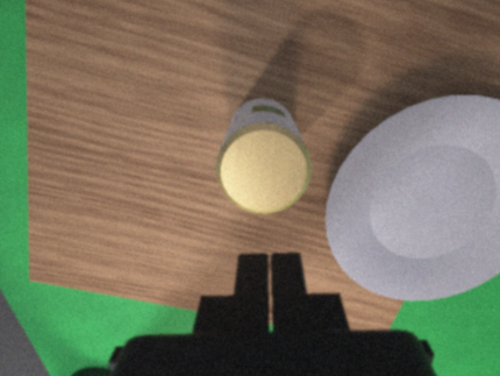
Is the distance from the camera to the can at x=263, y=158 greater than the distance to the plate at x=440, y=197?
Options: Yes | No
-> No
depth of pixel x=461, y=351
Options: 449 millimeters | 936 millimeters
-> 449 millimeters
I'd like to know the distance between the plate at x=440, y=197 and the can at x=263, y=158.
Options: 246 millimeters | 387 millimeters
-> 246 millimeters
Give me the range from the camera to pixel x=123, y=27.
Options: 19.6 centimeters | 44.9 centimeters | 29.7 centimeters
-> 29.7 centimeters
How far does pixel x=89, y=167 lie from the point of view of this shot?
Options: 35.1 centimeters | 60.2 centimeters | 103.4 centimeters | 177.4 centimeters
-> 35.1 centimeters
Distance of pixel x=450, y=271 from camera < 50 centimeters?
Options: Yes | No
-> Yes
